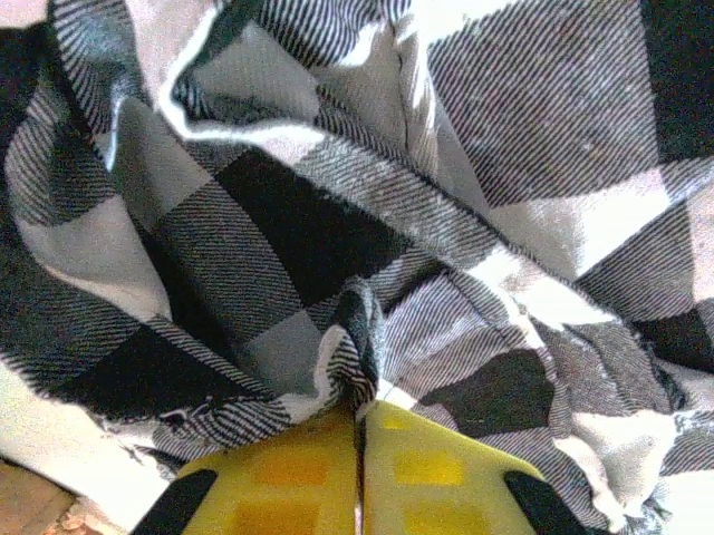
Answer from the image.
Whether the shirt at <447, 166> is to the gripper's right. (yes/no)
Yes.
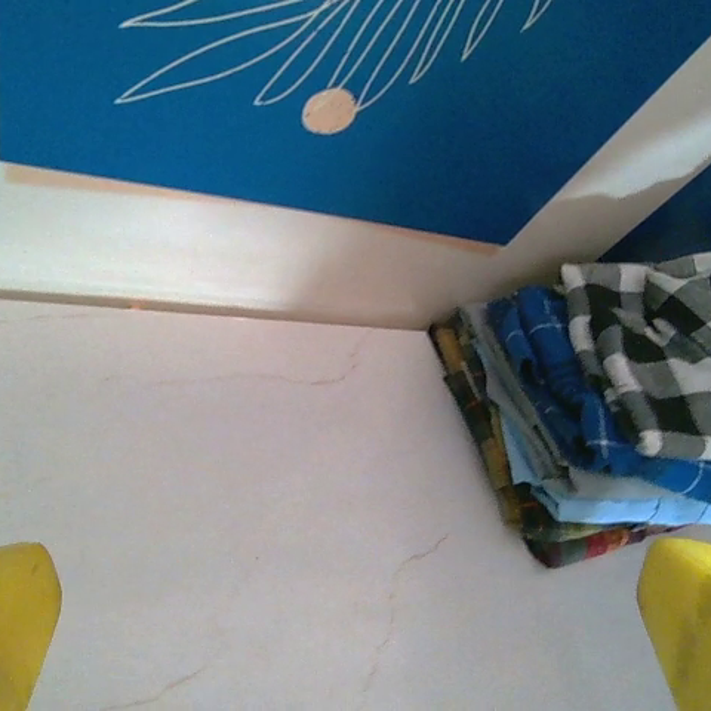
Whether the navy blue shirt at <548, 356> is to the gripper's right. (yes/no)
Yes.
